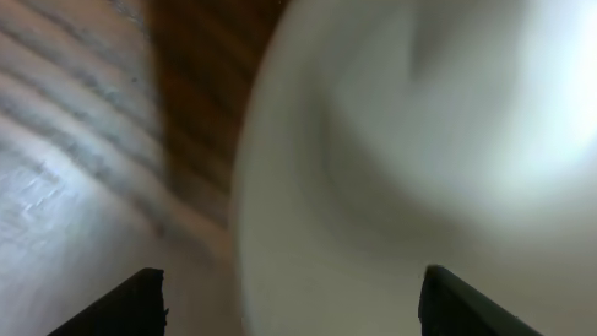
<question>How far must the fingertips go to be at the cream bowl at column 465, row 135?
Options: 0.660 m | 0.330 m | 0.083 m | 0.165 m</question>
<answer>0.083 m</answer>
